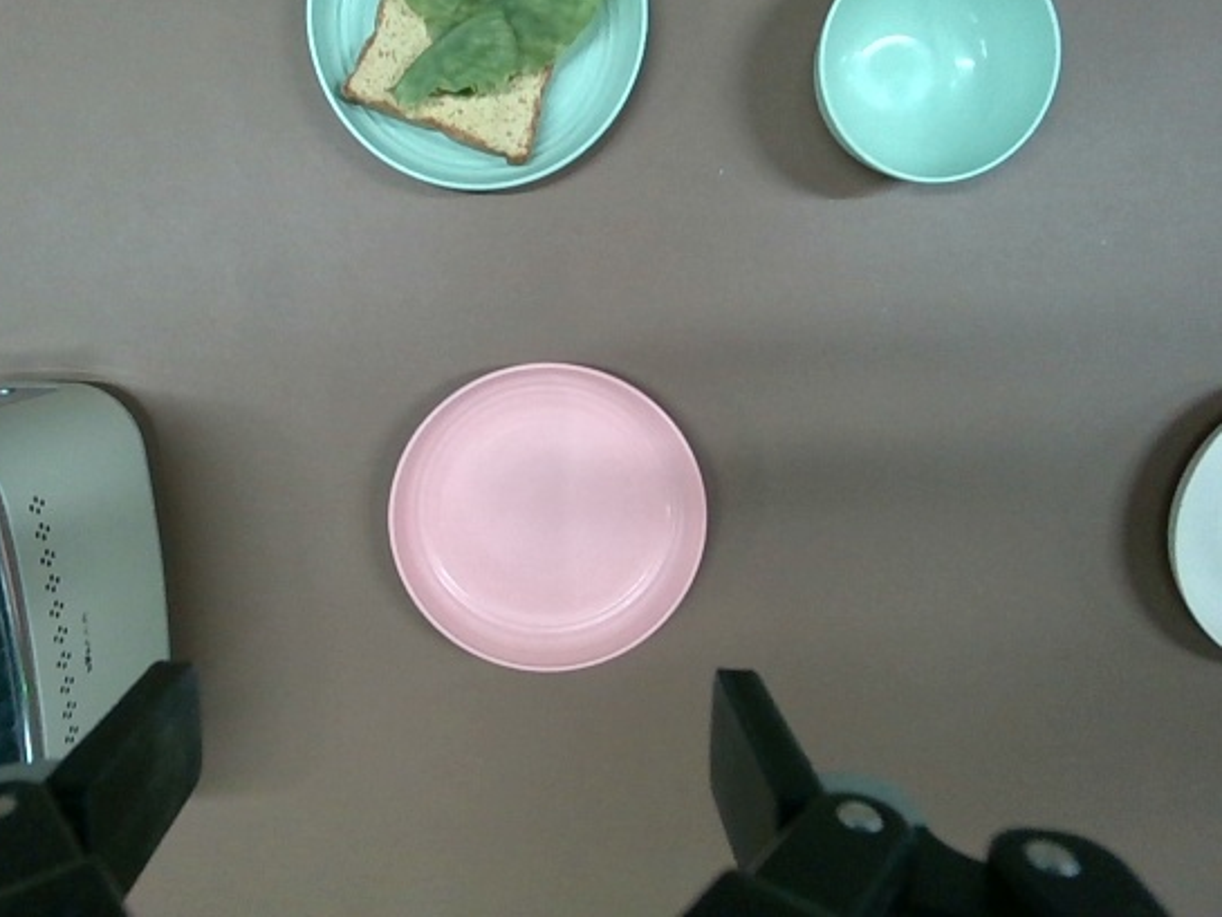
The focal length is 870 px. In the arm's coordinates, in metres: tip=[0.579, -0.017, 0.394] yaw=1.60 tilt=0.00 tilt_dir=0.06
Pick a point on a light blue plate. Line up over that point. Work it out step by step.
Light blue plate: pixel (597, 75)
Where the gripper would land: (496, 431)
Error right in the picture ≈ 0.065 m
Error up in the picture ≈ 0.214 m
Picture right, in the arm's axes = (cos(yaw), sin(yaw)) = (cos(1.60), sin(1.60)) = (-0.029, 1.000)
Picture up, in the arm's axes = (-sin(yaw), cos(yaw)) = (-1.000, -0.029)
Move = error right · picture right + error up · picture up = 0.065 · (-0.029, 1.000) + 0.214 · (-1.000, -0.029) = (-0.216, 0.059) m
Target = tip + move = (0.579, -0.017) + (-0.216, 0.059) = (0.363, 0.042) m
Length of the move = √((-0.216)² + 0.059²) = 0.224 m
Lined up before the move (within 0.02 m)? 0.224 ≥ 0.02, so no
